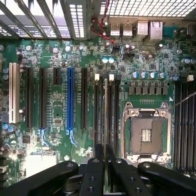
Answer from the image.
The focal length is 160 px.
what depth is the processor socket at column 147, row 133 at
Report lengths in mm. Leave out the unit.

248

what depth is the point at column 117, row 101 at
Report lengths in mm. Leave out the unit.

243

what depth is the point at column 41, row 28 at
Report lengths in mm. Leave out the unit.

201

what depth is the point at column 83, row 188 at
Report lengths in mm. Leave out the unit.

74

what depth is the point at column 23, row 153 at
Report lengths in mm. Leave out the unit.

237

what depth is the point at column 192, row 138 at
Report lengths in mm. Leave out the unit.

252

